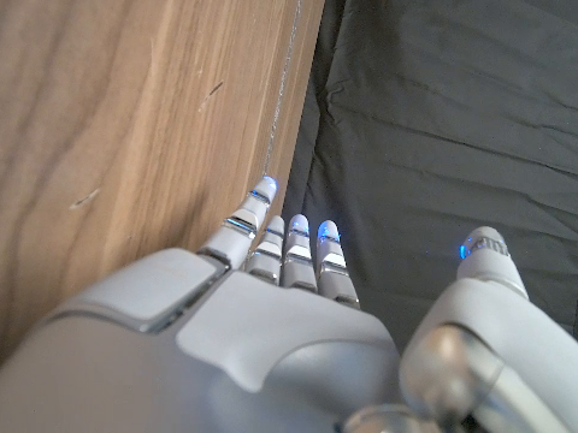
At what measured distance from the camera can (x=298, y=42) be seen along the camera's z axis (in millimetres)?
444

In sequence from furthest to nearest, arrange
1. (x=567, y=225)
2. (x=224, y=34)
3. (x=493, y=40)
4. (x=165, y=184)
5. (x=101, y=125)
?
(x=493, y=40) > (x=567, y=225) > (x=224, y=34) > (x=165, y=184) > (x=101, y=125)

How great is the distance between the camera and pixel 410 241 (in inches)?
24.36

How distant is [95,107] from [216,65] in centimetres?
10.0

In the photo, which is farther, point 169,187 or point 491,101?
point 491,101

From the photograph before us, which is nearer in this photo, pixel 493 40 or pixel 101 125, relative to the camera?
pixel 101 125

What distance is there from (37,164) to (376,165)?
2.062ft

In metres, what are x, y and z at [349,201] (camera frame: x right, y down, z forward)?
(0.152, -0.034, 0.639)

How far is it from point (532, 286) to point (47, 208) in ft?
2.836

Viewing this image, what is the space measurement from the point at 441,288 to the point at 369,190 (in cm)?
28.6

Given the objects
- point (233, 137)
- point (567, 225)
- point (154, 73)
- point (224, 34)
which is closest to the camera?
point (154, 73)

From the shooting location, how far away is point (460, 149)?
2.044ft

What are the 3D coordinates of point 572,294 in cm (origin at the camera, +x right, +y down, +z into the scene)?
(72.7, 18.4, 57.5)

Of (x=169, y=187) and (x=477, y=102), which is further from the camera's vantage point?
(x=477, y=102)

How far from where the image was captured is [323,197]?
2.120 feet

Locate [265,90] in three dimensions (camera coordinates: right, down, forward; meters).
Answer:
(-0.023, -0.129, 0.310)

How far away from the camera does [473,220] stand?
60.9 centimetres

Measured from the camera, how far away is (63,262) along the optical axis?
0.104m

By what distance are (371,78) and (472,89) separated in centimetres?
26.4

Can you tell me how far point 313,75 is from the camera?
67.1 centimetres

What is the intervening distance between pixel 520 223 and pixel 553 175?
0.491 feet

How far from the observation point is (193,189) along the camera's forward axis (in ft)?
0.618

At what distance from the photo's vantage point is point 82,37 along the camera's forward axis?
0.096m
